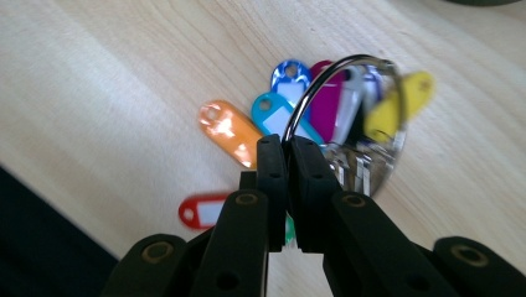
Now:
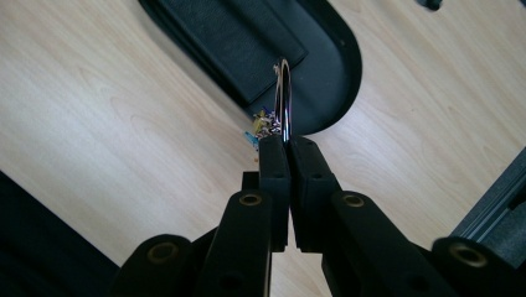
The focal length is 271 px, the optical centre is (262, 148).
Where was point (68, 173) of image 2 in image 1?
[23, 82]
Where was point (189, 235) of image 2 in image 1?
hidden
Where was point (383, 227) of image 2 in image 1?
on the gripper
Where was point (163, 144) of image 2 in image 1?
[203, 22]
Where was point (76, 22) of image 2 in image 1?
out of view
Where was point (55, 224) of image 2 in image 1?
[11, 179]
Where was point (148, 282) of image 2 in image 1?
on the gripper
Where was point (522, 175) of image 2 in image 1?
out of view
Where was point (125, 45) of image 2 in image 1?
out of view
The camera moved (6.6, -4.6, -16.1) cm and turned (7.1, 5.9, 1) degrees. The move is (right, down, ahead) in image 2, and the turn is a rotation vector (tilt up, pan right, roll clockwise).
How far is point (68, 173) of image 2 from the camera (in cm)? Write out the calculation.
In image 1: (23, 82)
Lens distortion: small
Corrected for the turn = (23, 82) rotated by (-7.1, -5.9, -1) degrees = (-26, 116)
Shift in x = -26 - 68 = -94 px
Pixels from centre = -26 - 262 = -288 px
Depth = (focal length · move right - pixels from centre · move ahead) / shift = (271 · 6.6 - (-288) · (-16.1)) / (-94) = (1788.6 - 4636.8) / (-94) = -2848.2 / (-94) = 30.3 cm
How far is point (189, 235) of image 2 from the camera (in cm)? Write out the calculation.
In image 1: hidden, so can't triangulate
Depth ≈ 32.1 cm
